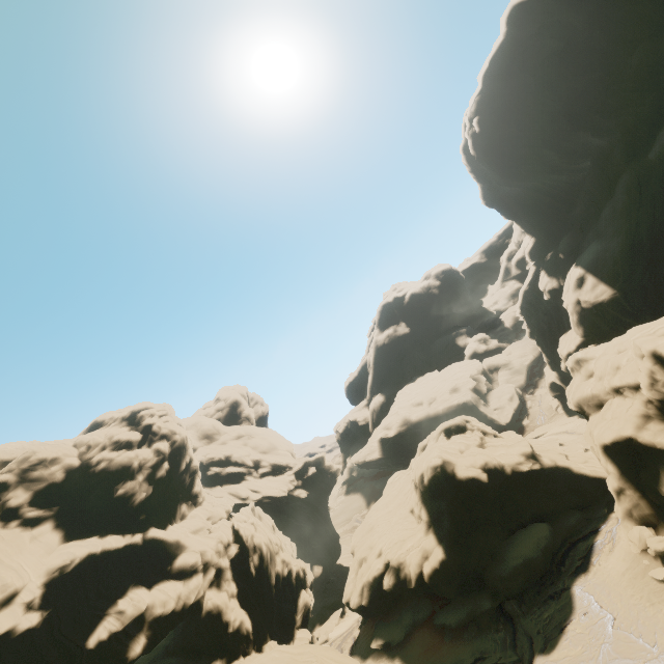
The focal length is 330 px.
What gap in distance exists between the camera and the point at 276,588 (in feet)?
126

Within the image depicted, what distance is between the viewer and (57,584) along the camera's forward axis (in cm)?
2927

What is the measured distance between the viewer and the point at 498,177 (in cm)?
4534

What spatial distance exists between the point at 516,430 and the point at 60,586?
64121 mm

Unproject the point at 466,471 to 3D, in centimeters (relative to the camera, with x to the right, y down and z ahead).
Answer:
(1229, 1276, 3036)

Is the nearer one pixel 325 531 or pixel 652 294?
pixel 652 294

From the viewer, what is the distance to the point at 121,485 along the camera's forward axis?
37438 millimetres

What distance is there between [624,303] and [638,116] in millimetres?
18883

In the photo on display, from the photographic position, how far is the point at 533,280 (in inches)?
2045

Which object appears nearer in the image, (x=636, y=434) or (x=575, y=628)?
(x=575, y=628)

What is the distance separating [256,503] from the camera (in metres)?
57.5

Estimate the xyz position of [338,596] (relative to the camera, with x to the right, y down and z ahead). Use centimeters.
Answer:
(103, 4049, 5091)

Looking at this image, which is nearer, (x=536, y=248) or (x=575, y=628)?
(x=575, y=628)

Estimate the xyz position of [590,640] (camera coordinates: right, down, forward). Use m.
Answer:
(15.67, 18.68, 20.09)

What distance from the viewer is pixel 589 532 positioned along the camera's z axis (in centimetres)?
2752

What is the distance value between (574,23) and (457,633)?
5856 centimetres

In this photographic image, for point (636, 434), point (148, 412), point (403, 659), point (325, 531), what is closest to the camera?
point (636, 434)

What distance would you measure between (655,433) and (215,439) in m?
73.4

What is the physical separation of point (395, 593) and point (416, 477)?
11.1m

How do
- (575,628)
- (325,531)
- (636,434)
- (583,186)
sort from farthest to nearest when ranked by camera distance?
1. (325,531)
2. (583,186)
3. (636,434)
4. (575,628)

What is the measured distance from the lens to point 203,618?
30.9m

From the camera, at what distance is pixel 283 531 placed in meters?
55.6

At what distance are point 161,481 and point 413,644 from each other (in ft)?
102
